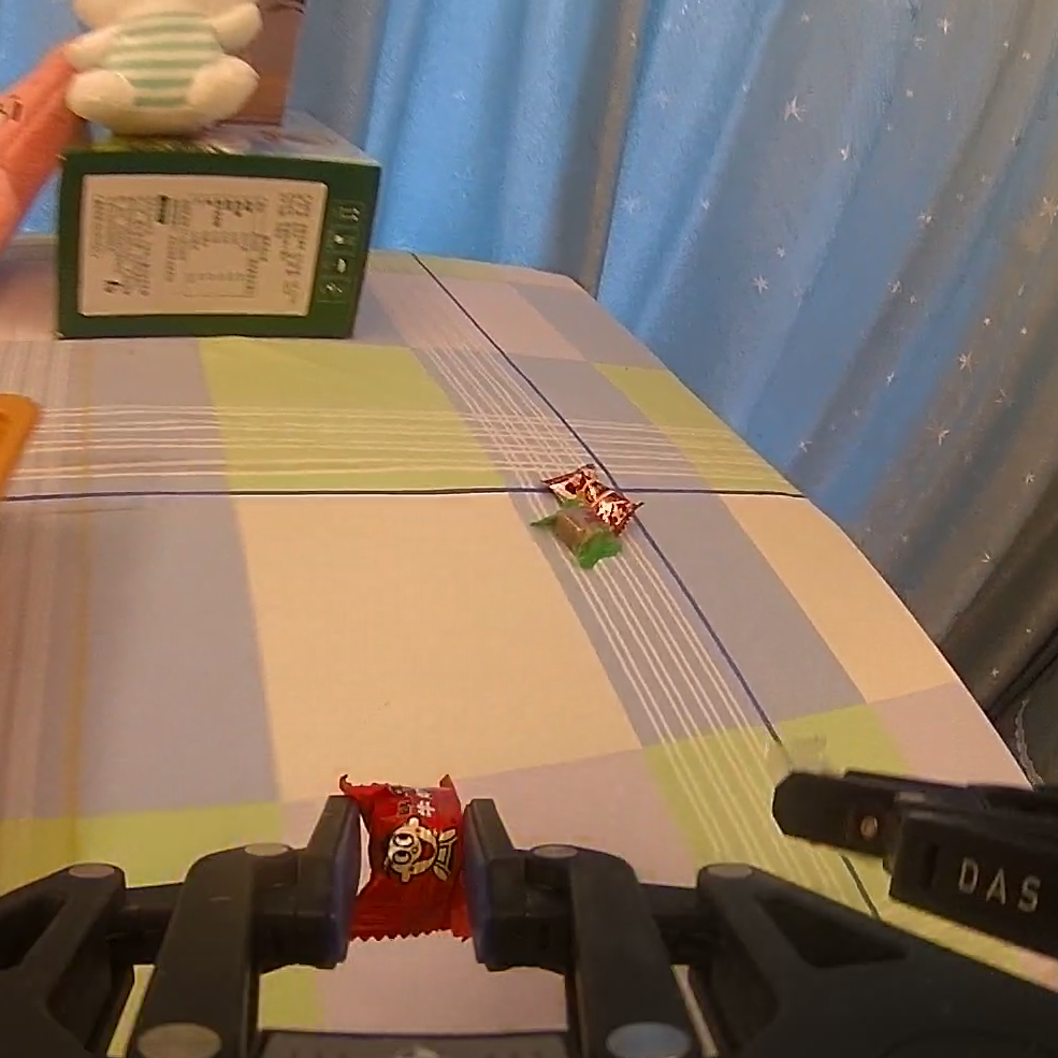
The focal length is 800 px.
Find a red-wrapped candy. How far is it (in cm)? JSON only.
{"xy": [415, 893], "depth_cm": 13.9}
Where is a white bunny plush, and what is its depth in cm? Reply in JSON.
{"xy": [170, 11], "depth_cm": 37.0}
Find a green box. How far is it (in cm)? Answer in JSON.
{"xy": [242, 229], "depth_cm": 45.2}
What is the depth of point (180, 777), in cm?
26.1
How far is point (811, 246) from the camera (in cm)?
74.1
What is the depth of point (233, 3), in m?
0.387
